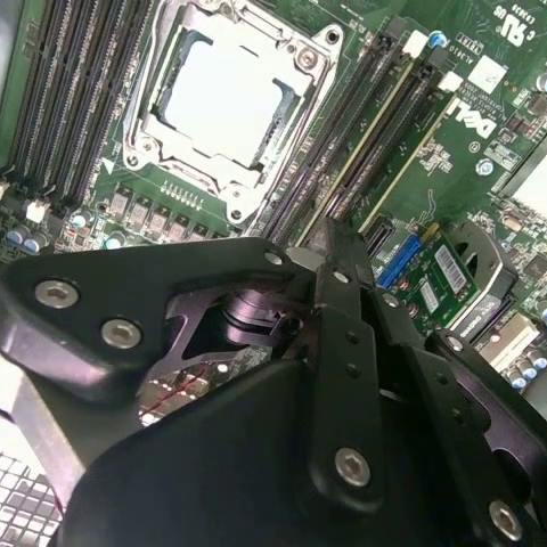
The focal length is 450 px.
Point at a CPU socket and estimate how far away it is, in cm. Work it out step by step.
Location: (234, 84)
Endpoints: (138, 81), (305, 130)
Size in pixels = √((305 - 138)² + (130 - 81)²) = 174 px
Actual size ≈ 7.7 cm
Depth = focal length × actual size / size in pixels = 450 × 7.7 / 174 = 19.9 cm
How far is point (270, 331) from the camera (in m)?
0.117
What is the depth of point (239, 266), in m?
0.110
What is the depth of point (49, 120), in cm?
20.8
